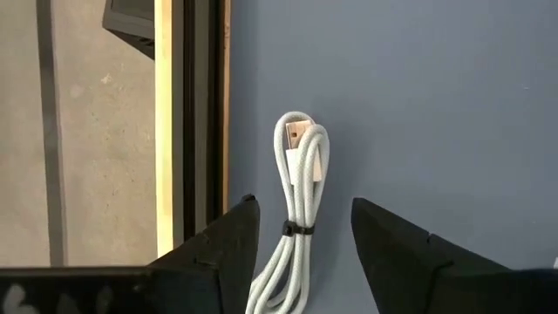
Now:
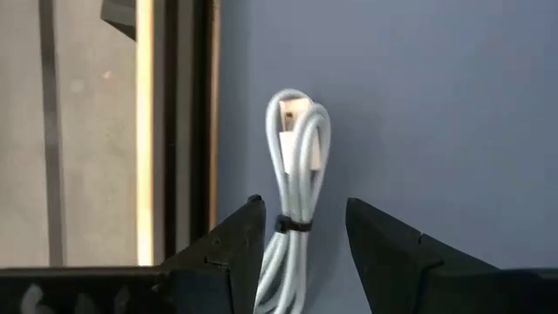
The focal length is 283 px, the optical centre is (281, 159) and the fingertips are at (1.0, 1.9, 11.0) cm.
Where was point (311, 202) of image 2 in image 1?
[313, 209]
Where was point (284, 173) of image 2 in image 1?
[290, 184]
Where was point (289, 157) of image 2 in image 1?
[294, 171]
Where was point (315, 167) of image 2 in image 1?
[316, 179]
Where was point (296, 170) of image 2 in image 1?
[300, 182]
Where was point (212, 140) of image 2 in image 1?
[225, 148]
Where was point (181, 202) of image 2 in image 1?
[199, 206]
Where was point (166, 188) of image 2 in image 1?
[186, 196]
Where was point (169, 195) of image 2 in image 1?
[189, 201]
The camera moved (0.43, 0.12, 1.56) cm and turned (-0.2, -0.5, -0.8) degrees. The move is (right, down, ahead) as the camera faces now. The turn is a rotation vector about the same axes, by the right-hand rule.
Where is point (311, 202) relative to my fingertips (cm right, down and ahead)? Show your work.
Same point in image 1: (313, 209)
Lens distortion: small
With the camera's turn undone = (313, 209) rotated by (0.2, 0.5, 0.8) degrees = (315, 208)
Disparity in y = 208 - 202 = 6 px, too small to triangulate
Estimated depth ≈ 10.2 cm
Right of the camera = (x - centre x) · depth / focal length = (311 - 281) · 10.2 / 283 = 1.1 cm
Down from the camera = (y - centre y) · depth / focal length = (202 - 159) · 10.2 / 283 = 1.5 cm
From the fingertips = (right, down, depth) - fingertips = (1.1, 1.5, 10.2) - (1.0, 1.9, 11.0) = (0.1, -0.4, -0.8) cm
Between the fingers? yes
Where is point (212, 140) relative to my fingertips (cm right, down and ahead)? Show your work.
Same point in image 1: (225, 148)
Lens distortion: small
With the camera's turn undone = (225, 148) rotated by (0.2, 0.5, 0.8) degrees = (228, 146)
Disparity in x = 228 - 212 = 16 px
Pixels from centre = 228 - 281 = -53 px
Depth = (focal length · move right - pixels from centre · move ahead) / disparity = (283 · 0.43 - (-53) · 1.56) / 16 = (121.69 - (-82.68)) / 16 = 204.37 / 16 = 12.8 cm
Right of the camera = (x - centre x) · depth / focal length = (212 - 281) · 12.8 / 283 = -3.1 cm
Down from the camera = (y - centre y) · depth / focal length = (140 - 159) · 12.8 / 283 = -0.9 cm
From the fingertips = (right, down, depth) - fingertips = (-3.1, -0.9, 12.8) - (1.0, 1.9, 11.0) = (-4.1, -2.8, 1.8) cm
Between the fingers? no
